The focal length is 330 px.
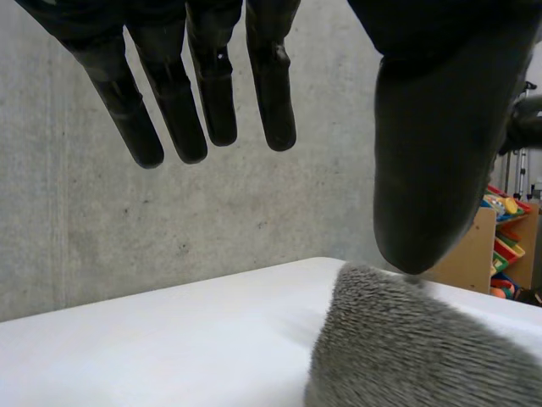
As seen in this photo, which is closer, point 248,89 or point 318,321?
point 318,321

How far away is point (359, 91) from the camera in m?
1.03

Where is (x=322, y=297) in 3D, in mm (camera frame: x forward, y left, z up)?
(638, -97, -174)

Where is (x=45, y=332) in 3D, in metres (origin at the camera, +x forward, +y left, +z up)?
(0.440, 0.303, -0.169)

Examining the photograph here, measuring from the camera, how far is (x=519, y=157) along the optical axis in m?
2.25

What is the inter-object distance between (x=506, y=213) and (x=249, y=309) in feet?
4.08

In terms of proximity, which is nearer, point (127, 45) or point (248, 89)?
point (127, 45)

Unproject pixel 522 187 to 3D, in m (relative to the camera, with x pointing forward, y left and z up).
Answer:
(2.264, -1.720, 0.128)

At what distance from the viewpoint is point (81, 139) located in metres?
0.52

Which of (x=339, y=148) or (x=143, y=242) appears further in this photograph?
(x=339, y=148)

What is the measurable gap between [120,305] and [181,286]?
0.13 meters

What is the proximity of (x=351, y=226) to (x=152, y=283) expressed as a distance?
2.135ft

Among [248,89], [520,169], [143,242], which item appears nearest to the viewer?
[143,242]

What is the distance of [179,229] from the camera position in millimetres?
649

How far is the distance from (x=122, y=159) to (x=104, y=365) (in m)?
0.33

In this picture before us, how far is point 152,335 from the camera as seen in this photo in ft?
1.49

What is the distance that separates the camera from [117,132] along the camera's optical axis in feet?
1.83

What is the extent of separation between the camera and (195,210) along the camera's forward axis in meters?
0.67

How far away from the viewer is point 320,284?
2.337 ft

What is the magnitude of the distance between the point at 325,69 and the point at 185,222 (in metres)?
0.58

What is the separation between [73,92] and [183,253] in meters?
0.33

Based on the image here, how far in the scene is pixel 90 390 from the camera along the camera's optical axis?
13.25 inches

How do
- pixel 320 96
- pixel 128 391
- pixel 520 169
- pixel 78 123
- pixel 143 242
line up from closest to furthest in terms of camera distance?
pixel 128 391
pixel 78 123
pixel 143 242
pixel 320 96
pixel 520 169
